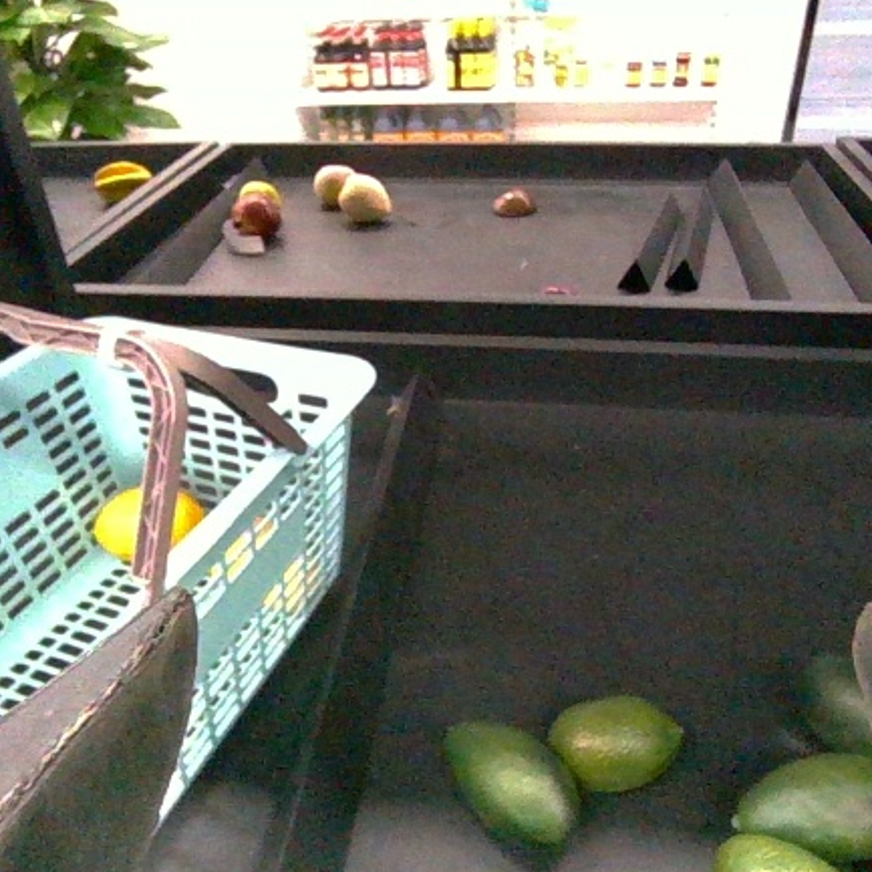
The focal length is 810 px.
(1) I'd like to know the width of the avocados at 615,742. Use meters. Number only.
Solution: 0.069
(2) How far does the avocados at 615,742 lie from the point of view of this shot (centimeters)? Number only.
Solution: 50.6
